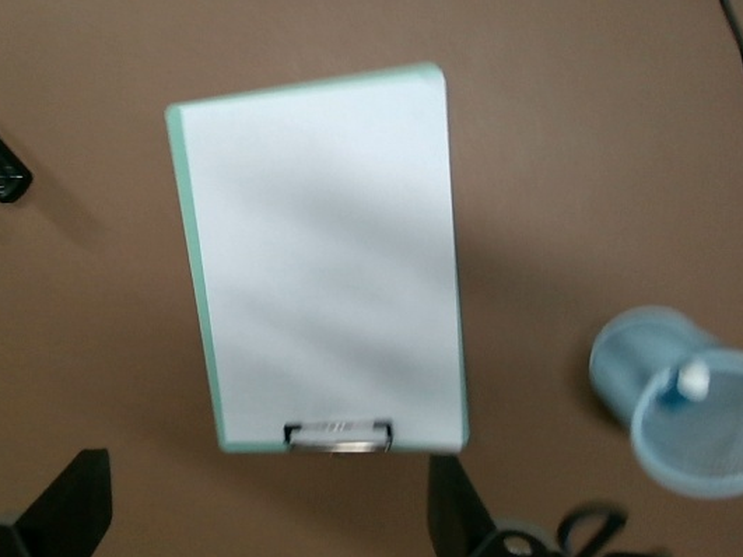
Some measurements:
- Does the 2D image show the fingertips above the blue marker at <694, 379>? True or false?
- False.
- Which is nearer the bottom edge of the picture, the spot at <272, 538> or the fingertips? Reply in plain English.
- The spot at <272, 538> is closer to the bottom edge than the fingertips.
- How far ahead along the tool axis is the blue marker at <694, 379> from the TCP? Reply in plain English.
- Only counting the approach direction, the blue marker at <694, 379> is forward of the fingertip plane by 5.4 in.
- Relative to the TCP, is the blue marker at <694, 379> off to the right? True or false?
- true
